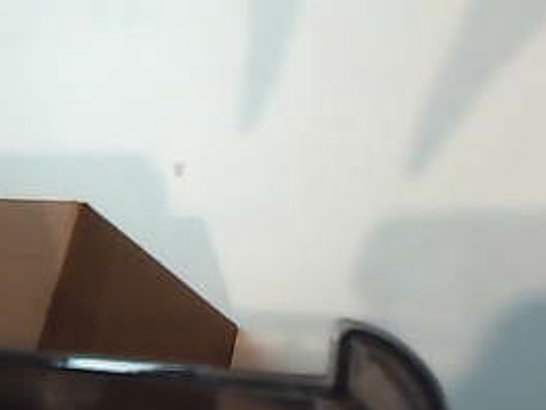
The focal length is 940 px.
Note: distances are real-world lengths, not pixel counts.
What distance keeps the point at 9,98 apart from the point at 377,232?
0.175m

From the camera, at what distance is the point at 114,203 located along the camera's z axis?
33.5 cm

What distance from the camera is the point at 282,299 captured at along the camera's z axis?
0.295 metres

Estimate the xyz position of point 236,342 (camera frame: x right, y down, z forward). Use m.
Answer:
(-0.011, 0.042, 0.294)

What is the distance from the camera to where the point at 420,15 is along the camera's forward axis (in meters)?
0.322

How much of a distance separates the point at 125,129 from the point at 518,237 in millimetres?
150

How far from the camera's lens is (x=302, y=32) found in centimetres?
33.8

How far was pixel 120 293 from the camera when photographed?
0.778 feet

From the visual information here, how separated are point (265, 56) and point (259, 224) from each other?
67 millimetres

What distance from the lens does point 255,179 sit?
0.318m

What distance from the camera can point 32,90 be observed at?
378mm

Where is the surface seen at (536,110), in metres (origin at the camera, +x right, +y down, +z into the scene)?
(0.080, -0.029, 0.291)

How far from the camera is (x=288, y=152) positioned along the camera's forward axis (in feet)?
1.042

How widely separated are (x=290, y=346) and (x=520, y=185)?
0.271 ft

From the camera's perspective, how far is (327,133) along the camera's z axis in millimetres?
315

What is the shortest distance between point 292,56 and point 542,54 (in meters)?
0.086

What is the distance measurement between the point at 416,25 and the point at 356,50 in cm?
2.2

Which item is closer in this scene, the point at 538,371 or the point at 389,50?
the point at 538,371

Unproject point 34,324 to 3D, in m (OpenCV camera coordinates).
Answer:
(-0.053, 0.027, 0.210)
